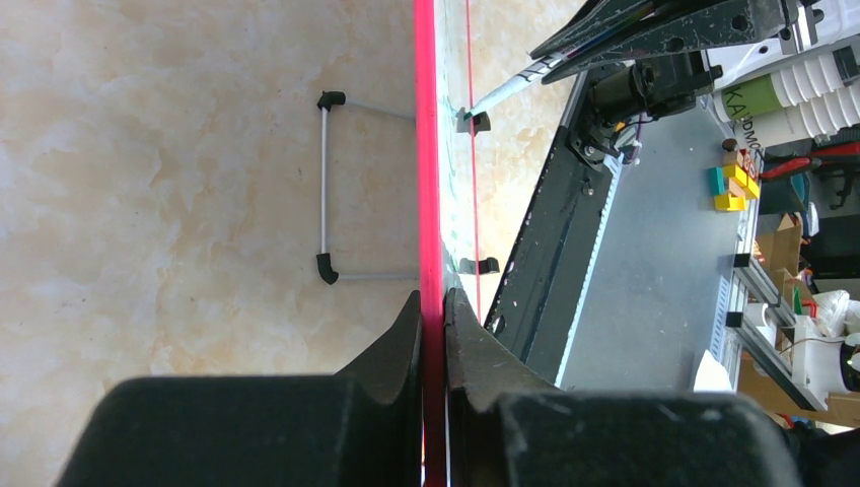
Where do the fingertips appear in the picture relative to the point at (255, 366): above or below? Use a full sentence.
In the picture, the fingertips are above the point at (255, 366).

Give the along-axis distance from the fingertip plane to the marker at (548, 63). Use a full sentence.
Along the tool axis, the marker at (548, 63) sits beyond the tool tip by 17.2 centimetres.

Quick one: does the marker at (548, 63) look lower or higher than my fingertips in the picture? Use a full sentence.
The marker at (548, 63) is higher in the picture.

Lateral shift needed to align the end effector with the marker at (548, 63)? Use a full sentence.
To line the gripper up with the marker at (548, 63), it needs to move 6.7 centimetres to the right.

